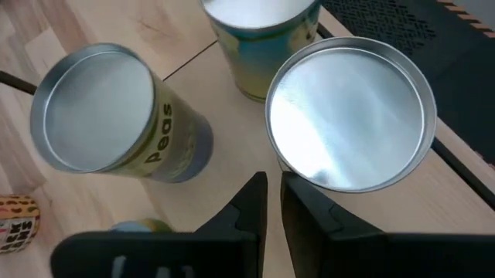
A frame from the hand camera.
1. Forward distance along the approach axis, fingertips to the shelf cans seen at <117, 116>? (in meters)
~0.015 meters
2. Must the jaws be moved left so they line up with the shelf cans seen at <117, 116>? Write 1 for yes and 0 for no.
1
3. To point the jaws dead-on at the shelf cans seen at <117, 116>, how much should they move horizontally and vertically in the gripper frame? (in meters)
0.074 meters left / 0.026 meters up
